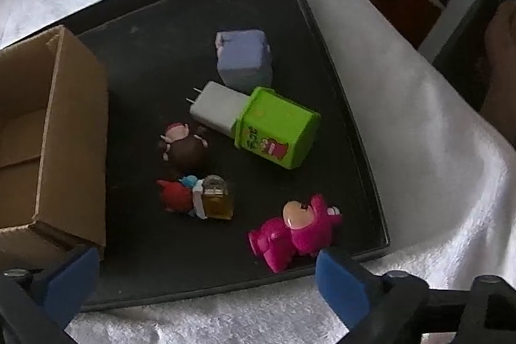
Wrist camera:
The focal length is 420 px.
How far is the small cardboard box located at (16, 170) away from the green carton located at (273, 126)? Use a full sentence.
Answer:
As the crow flies, the small cardboard box located at (16, 170) to the green carton located at (273, 126) is 25.7 cm.
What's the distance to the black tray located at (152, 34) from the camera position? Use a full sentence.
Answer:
In this image, the depth of the black tray located at (152, 34) is roughly 43.1 cm.
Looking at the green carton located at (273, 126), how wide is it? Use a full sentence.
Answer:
The breadth of the green carton located at (273, 126) is about 5.5 cm.
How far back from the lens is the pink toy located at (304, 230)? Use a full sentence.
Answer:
The depth of the pink toy located at (304, 230) is 25.9 cm.
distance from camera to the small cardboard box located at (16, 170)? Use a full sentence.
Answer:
The range from the camera to the small cardboard box located at (16, 170) is 38.9 cm.
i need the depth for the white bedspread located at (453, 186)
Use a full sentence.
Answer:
Seen from the camera, the white bedspread located at (453, 186) lies at a depth of 25.4 cm.
